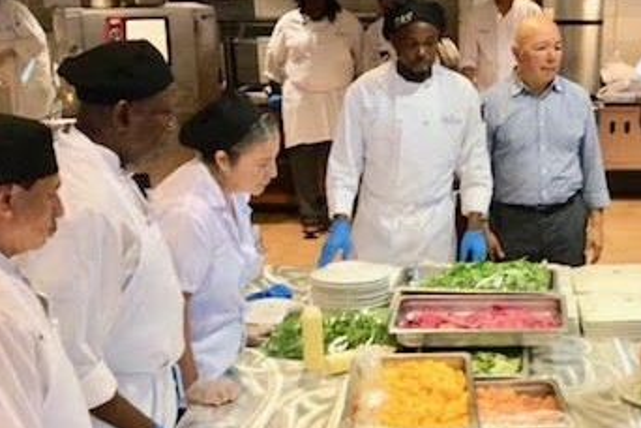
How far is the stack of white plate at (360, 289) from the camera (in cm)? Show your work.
Opposite edges: (308, 284), (399, 276)
True size ≈ 26.0 cm
Size in the image = √((399 - 308)² + (284 - 276)²) = 91 px
Focal length ≈ 1060 px
Depth = focal length × true size / size in the image = 1060 × 26.0 / 91 = 302.9 cm
